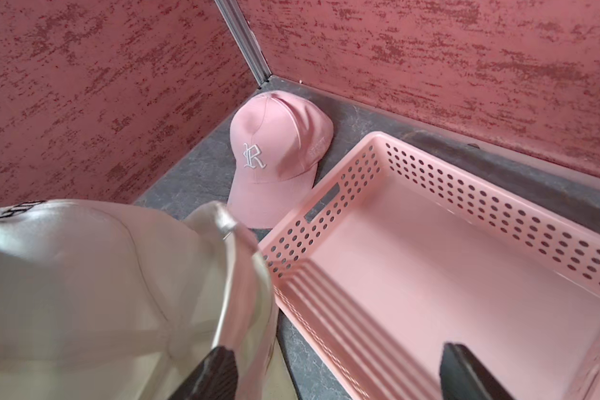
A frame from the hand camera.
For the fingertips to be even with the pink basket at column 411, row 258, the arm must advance 27.6 cm.
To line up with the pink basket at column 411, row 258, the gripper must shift right.
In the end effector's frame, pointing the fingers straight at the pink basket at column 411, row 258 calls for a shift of 9.9 cm to the right and 18.6 cm down.
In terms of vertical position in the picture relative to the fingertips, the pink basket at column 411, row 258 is further up.
